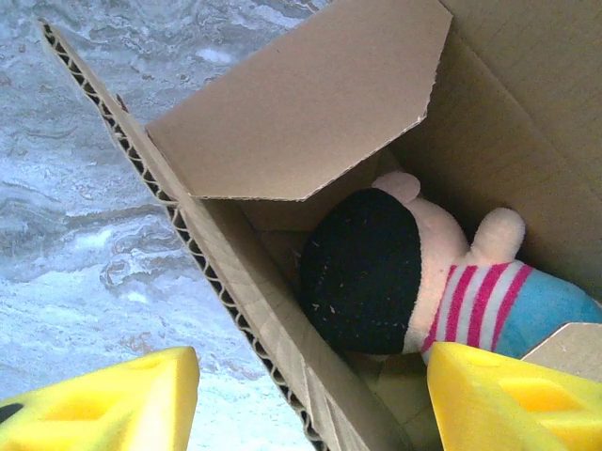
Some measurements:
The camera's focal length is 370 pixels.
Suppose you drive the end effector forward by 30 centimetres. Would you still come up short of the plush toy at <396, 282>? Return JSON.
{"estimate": false}
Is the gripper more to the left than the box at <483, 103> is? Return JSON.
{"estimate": true}
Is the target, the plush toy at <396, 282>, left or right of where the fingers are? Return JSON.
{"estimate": "right"}
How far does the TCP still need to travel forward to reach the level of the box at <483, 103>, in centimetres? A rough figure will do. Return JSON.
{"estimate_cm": 11}
